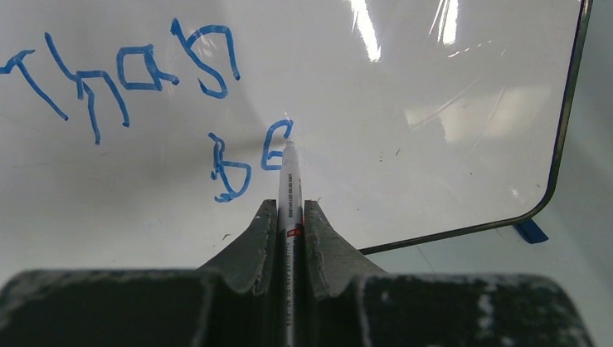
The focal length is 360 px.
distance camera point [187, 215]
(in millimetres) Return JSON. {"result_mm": 231}
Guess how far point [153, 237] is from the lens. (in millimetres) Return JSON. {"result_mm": 236}
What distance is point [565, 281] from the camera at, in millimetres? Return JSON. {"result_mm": 296}
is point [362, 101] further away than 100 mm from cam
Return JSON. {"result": true}
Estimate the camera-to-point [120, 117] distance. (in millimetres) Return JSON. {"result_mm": 195}
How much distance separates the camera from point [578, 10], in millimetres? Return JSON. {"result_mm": 196}
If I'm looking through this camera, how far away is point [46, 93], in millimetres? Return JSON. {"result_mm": 183}
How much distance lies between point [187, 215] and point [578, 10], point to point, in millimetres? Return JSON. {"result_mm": 258}
